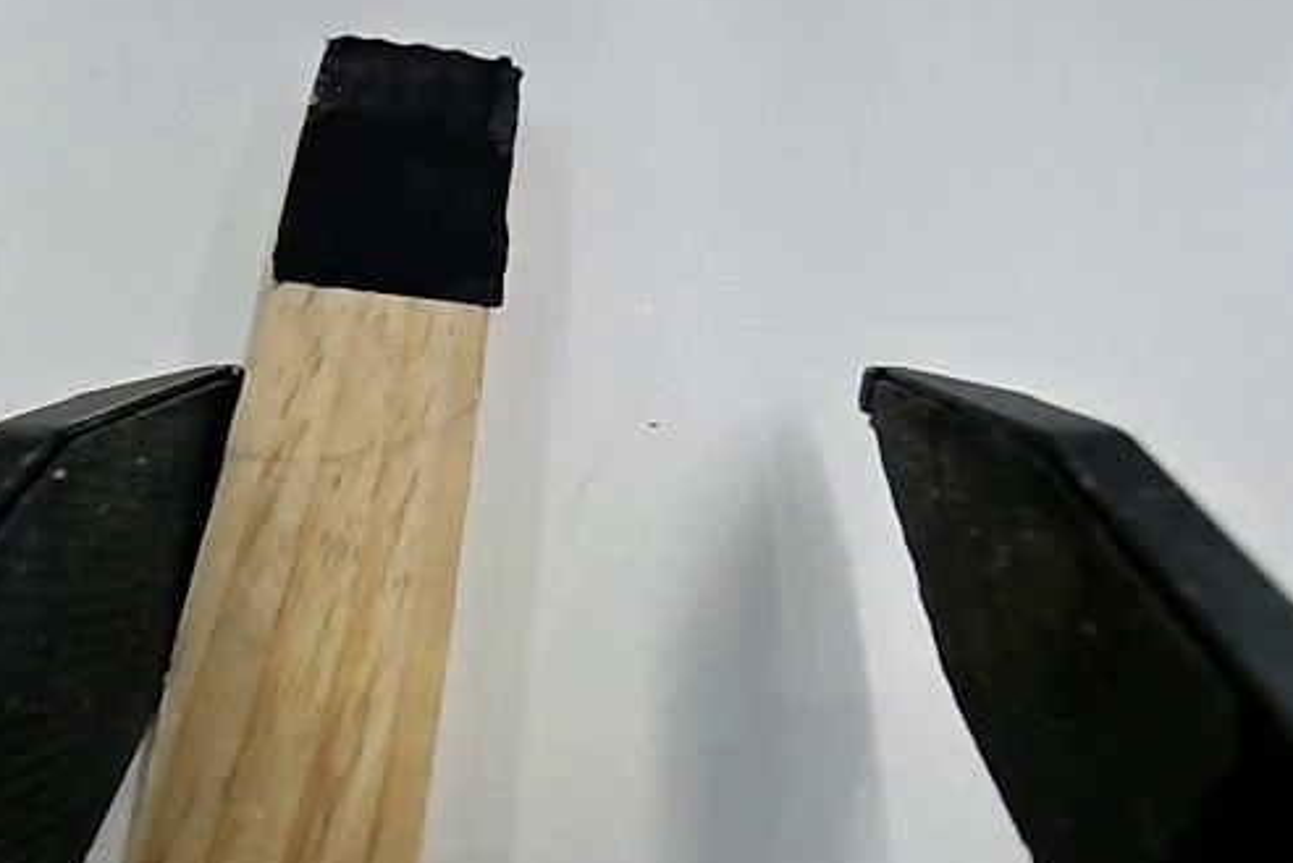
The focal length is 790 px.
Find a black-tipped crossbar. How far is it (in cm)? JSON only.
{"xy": [350, 528], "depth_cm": 8.5}
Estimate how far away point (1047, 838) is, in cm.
6.5
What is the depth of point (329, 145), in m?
0.10
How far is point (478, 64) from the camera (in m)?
0.11
